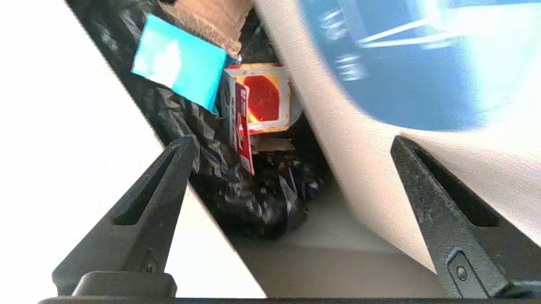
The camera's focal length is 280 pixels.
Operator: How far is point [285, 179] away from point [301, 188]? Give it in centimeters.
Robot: about 1.7 cm
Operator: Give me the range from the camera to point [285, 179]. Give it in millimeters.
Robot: about 234 mm
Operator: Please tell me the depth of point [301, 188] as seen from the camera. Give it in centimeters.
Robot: about 23.4 cm
